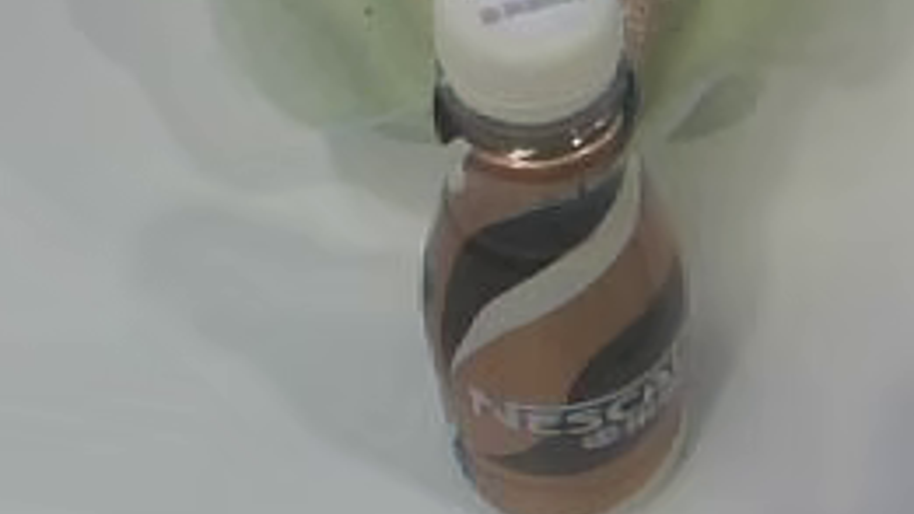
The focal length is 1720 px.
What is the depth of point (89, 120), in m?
0.48
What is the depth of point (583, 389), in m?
0.35
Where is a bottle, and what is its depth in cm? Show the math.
Location: (555, 274)
Endpoints: (435, 227), (670, 227)
Size in the image = 670 - 435 = 235 px
Physical size: about 4.7 cm
Distance from the camera = focal length * physical size / size in the image = 1720 * 4.7 / 235 = 34.4 cm
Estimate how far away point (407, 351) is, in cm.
43.6
